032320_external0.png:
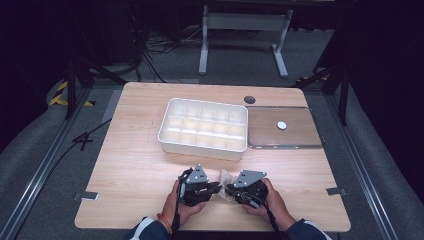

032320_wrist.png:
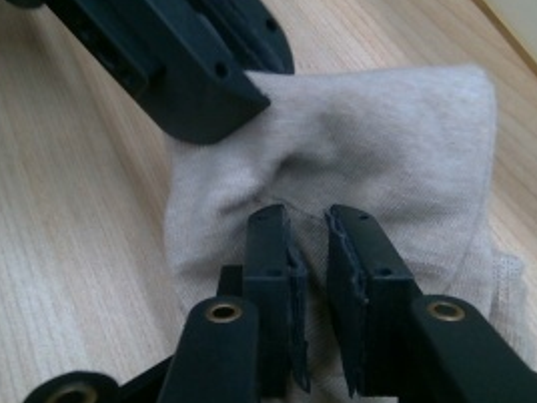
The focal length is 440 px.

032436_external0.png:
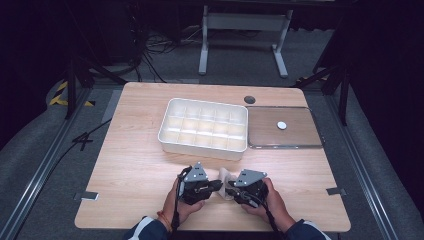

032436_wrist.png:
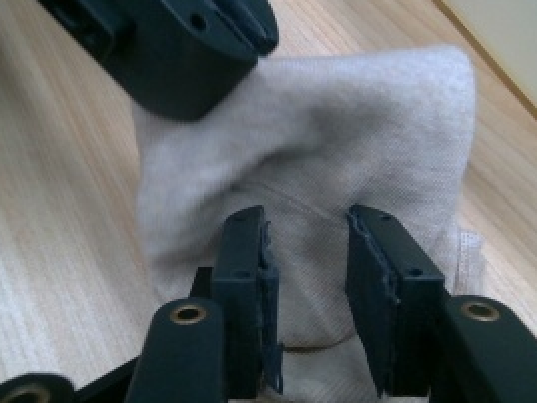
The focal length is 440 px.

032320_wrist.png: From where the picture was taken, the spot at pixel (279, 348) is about 7 centimetres away.
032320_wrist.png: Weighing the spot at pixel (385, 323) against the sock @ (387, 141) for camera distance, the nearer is the spot at pixel (385, 323).
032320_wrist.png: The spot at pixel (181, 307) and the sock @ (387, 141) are 7 centimetres apart.
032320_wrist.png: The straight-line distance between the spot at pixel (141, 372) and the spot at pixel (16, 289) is 4 centimetres.
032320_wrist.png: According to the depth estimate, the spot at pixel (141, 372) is 11 centimetres from the camera.
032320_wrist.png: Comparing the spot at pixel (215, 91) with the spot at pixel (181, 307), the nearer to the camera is the spot at pixel (215, 91).
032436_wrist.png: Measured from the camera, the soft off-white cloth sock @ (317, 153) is 8 centimetres away.
